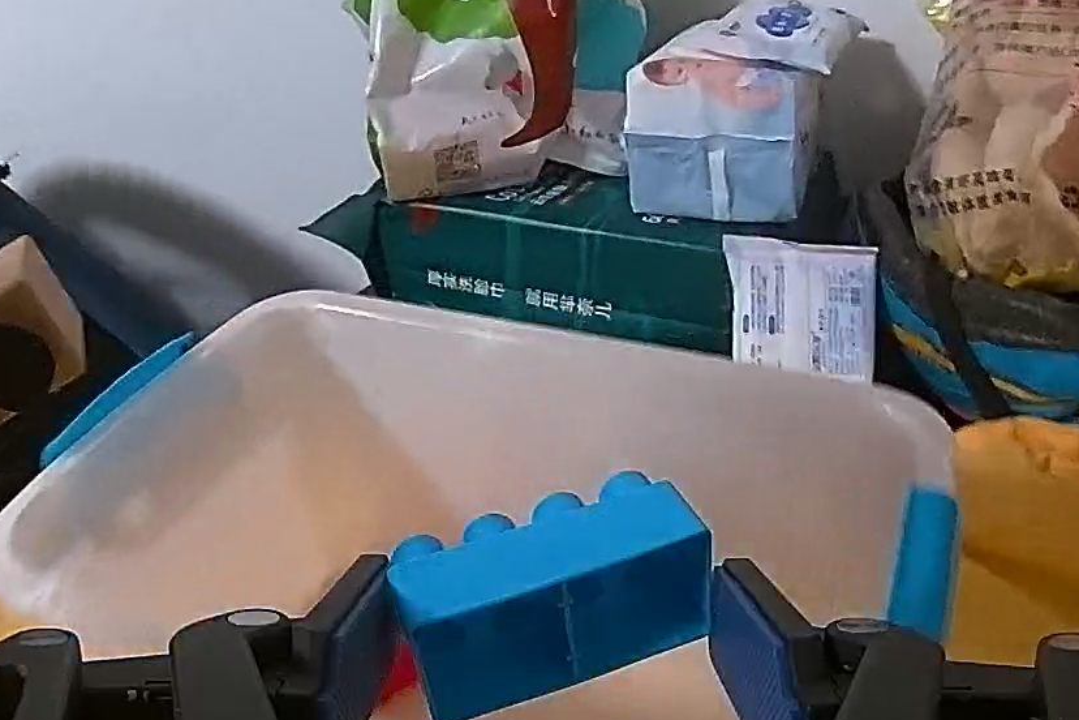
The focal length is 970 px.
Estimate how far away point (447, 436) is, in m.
0.388
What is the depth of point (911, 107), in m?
0.638
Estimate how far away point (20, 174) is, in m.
1.144
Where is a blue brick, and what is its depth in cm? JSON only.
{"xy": [514, 615], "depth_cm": 12.4}
